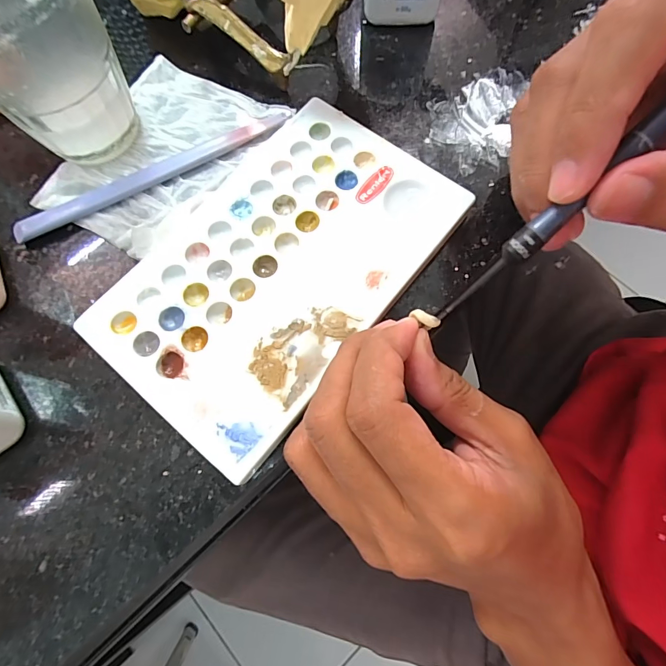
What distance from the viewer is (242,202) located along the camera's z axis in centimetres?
17.7

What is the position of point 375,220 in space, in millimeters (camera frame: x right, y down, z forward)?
(18, -49, 174)

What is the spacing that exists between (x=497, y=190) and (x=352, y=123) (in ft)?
0.25

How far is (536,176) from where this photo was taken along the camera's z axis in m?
0.13

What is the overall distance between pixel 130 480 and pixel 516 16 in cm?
30.4

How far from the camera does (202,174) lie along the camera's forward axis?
0.635 ft

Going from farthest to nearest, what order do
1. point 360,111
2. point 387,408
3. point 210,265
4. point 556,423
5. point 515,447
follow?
point 556,423 > point 360,111 > point 210,265 > point 515,447 > point 387,408

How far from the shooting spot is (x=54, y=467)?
0.15 metres

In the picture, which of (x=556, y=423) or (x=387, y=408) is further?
(x=556, y=423)

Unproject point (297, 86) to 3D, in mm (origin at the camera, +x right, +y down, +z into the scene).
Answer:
(-19, -130, 210)

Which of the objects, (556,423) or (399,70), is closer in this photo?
(399,70)

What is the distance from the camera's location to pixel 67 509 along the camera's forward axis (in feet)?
0.48

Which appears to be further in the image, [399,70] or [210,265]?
[399,70]

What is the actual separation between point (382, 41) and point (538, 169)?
0.15 meters

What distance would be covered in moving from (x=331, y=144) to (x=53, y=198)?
135 mm

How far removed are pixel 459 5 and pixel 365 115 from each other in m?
0.10

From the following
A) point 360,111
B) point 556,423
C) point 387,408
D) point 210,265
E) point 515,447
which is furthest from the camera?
point 556,423

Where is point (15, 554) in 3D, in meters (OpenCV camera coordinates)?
(-0.115, 0.080, 0.143)

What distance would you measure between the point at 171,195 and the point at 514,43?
20.1cm

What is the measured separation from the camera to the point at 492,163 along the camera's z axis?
0.636ft

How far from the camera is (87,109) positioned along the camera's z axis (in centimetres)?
16.7

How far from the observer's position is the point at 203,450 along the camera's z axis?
14.3 cm

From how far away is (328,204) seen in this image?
180 millimetres
